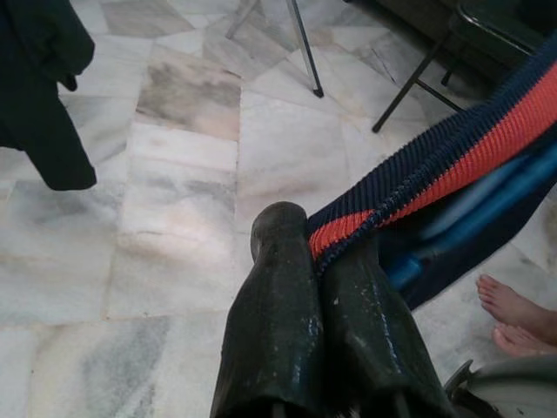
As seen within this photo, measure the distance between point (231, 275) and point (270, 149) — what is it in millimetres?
390

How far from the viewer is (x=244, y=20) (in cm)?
127.7

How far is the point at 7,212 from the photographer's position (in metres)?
0.787

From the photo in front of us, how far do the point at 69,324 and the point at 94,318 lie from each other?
46mm

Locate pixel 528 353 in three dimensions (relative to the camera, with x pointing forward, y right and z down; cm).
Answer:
(71.2, 51.1, 29.2)

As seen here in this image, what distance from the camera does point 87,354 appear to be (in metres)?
0.665

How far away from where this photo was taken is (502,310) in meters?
0.828

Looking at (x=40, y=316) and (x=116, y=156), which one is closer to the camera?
(x=40, y=316)

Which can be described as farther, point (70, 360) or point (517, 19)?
point (517, 19)

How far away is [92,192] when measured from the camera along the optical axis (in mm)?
844

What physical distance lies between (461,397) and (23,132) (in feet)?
2.233

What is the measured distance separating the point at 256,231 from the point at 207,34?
1.334 m

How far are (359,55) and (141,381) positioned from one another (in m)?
1.230

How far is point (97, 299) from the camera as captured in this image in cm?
72.0

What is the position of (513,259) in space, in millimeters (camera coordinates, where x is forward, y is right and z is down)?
(926, 624, 129)

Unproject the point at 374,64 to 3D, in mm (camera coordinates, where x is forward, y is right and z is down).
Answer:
(1269, 348, -536)

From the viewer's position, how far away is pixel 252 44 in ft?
4.051

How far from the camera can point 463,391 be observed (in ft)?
1.323

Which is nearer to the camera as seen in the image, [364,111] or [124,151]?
[124,151]

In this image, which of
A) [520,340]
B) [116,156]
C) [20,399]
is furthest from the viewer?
[116,156]

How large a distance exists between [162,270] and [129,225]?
14.1 cm

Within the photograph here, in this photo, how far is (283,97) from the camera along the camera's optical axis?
1.113 meters

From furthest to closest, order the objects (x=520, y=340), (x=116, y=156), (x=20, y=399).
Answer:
(x=116, y=156), (x=520, y=340), (x=20, y=399)
